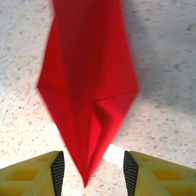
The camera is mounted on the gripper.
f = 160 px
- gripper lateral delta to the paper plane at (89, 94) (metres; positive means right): -0.004
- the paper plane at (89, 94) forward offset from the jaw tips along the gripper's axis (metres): 0.073
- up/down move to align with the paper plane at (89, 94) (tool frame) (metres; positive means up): 0.008
